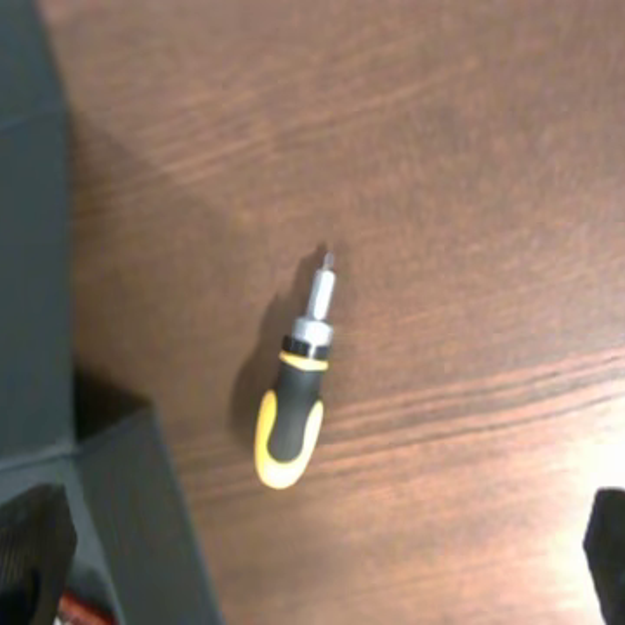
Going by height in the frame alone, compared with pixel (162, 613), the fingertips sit higher.
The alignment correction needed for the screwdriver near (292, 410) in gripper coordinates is 0.018 meters left and 0.084 meters down.
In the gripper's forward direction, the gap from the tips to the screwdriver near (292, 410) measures 0.153 meters.
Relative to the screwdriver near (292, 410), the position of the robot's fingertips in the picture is lower.
